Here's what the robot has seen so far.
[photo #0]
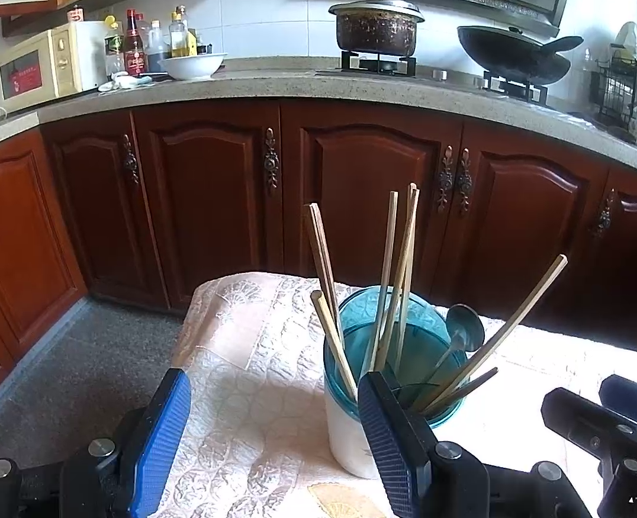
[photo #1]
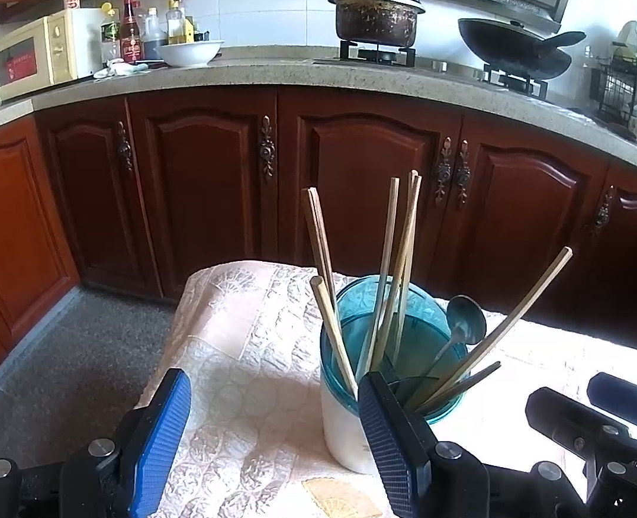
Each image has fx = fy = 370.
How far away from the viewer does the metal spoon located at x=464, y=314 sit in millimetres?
Approximately 263 millimeters.
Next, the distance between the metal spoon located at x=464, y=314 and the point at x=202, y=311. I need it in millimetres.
Approximately 292 millimeters.
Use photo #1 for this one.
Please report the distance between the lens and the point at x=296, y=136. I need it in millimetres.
Approximately 782 millimeters.
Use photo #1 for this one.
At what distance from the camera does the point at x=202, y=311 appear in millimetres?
Approximately 414 millimeters.
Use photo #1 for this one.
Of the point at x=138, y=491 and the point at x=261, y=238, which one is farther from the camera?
The point at x=261, y=238.
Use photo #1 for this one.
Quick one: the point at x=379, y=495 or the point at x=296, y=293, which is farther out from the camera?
The point at x=296, y=293.
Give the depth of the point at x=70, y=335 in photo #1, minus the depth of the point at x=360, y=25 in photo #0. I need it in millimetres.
269 millimeters.
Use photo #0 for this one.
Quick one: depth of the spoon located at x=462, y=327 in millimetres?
Approximately 273 millimeters.
